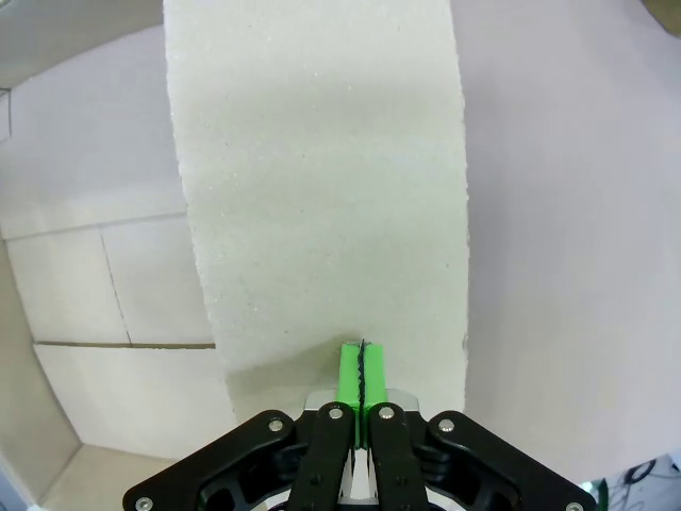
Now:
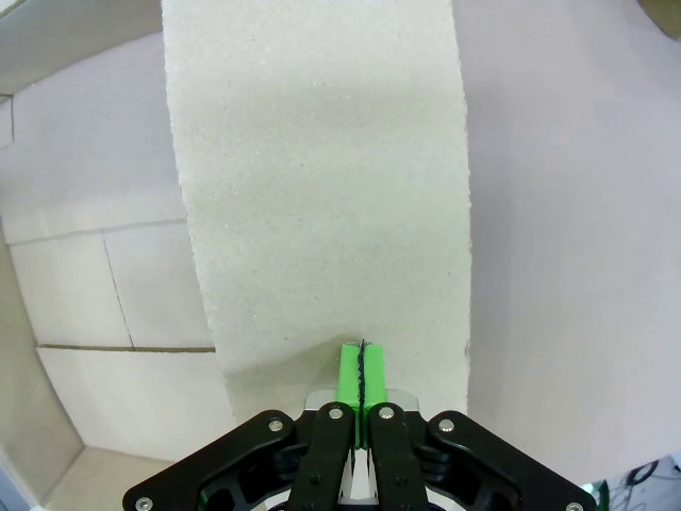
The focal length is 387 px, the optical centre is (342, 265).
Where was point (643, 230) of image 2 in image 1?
[643, 226]
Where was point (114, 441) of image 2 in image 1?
[111, 439]
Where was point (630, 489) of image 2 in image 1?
[628, 487]
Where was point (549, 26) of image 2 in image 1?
[550, 22]
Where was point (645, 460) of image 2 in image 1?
[643, 459]
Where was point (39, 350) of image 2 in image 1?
[36, 347]
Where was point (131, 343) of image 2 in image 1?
[129, 339]
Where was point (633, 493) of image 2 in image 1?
[631, 492]
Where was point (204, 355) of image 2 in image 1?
[204, 351]
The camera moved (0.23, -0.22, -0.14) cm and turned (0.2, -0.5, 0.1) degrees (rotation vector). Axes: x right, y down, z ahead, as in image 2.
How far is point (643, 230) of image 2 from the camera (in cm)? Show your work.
In image 1: (643, 226)
Lens distortion: too large to triangulate
Estimated depth ≈ 21.3 cm
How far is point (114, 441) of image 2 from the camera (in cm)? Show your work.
In image 1: (111, 439)
Lens distortion: too large to triangulate
Estimated depth ≈ 30.2 cm
